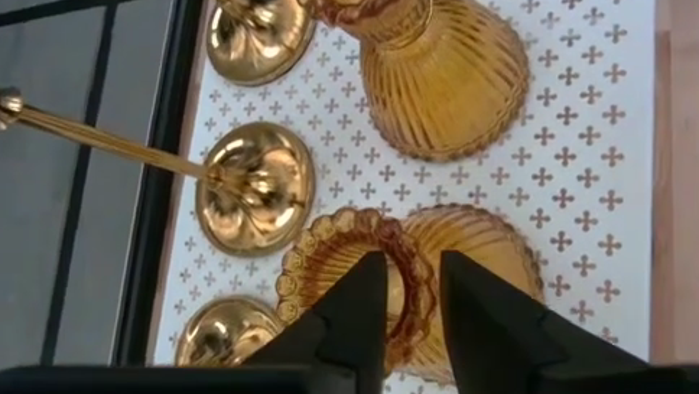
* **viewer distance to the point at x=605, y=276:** 157 mm.
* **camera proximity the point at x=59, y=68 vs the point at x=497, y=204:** The point at x=497, y=204.
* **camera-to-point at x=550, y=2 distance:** 185 mm.
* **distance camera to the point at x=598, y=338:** 65 mm.
